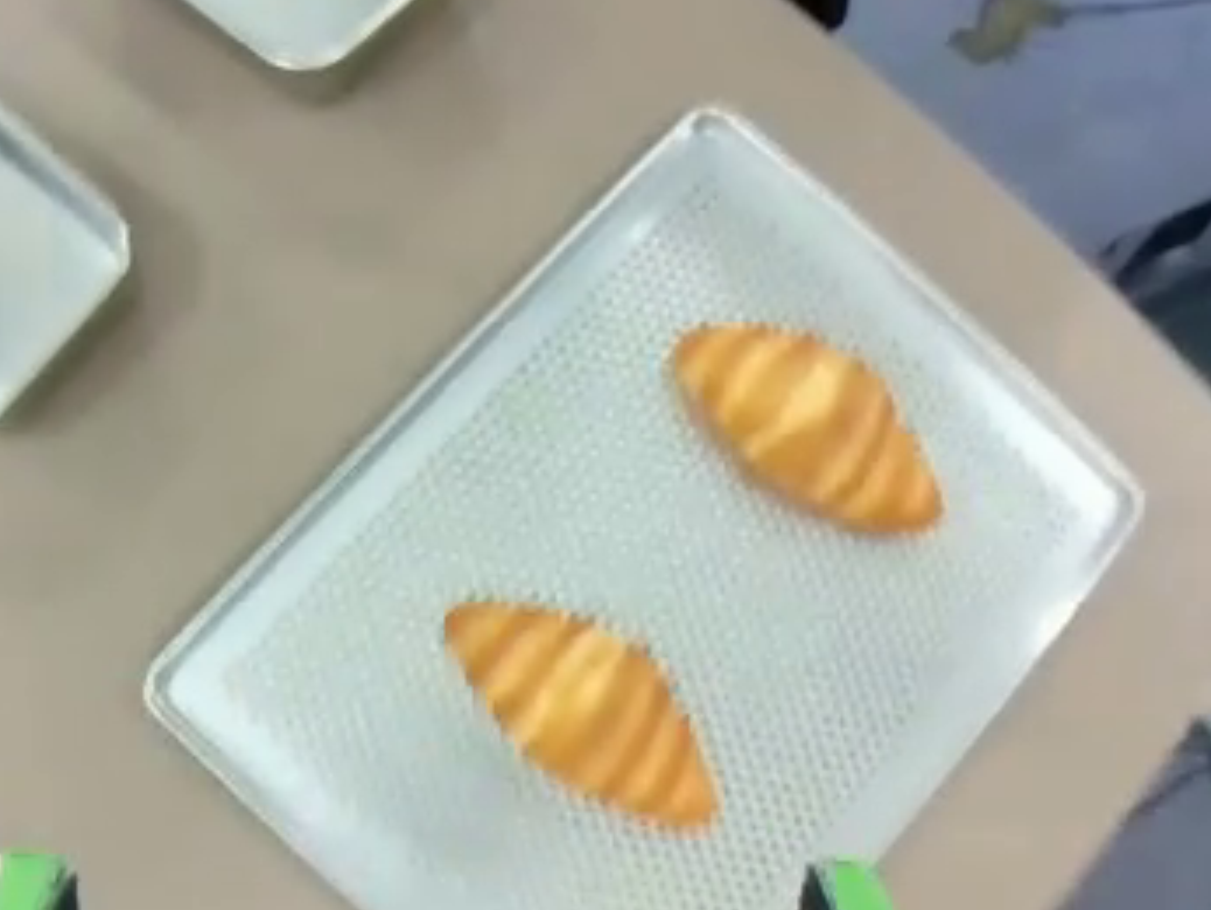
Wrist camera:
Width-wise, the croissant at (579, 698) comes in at 6.4cm.
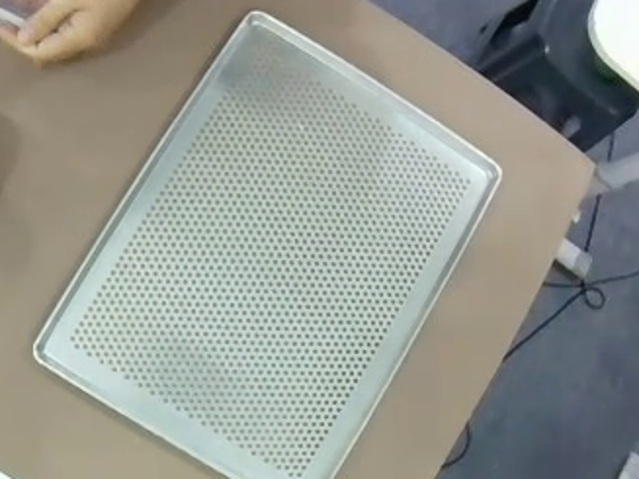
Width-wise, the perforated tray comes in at 30.7cm.
